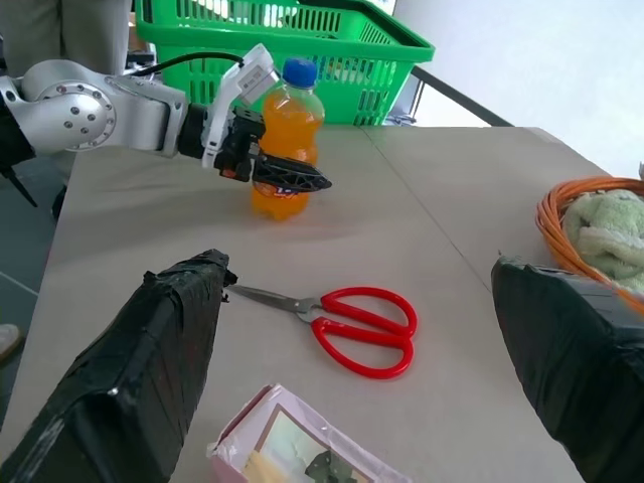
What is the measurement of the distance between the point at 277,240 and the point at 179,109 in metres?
0.142

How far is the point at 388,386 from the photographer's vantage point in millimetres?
274

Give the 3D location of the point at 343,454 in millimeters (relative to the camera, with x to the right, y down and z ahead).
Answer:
(12, 101, 190)

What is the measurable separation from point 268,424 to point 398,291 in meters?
0.187

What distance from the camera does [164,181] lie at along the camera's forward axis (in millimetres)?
422

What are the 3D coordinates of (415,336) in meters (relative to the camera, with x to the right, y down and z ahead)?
(0.076, 0.073, 0.311)

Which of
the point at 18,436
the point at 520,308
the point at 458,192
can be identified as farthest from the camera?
the point at 458,192

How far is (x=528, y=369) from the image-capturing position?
0.082 m

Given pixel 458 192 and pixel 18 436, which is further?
pixel 458 192

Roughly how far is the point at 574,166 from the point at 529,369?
67.6 cm

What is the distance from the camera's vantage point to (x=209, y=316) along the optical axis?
0.292ft

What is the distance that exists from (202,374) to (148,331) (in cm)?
2.8

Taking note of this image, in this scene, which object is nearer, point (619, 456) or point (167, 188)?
point (619, 456)

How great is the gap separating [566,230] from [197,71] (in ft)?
1.473

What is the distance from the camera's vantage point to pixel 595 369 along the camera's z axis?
63mm

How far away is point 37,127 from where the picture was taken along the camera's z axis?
284mm

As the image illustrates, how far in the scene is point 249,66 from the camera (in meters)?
0.322

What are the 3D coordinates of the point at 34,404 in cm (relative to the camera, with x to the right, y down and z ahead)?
(-16.8, 9.5, 23.3)

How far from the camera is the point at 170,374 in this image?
67mm

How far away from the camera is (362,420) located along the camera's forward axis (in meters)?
0.253

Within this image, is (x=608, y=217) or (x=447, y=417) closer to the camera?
(x=447, y=417)

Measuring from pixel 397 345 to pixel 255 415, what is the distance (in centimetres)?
13.6

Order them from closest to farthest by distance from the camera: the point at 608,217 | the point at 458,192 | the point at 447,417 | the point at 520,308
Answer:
the point at 520,308
the point at 447,417
the point at 608,217
the point at 458,192
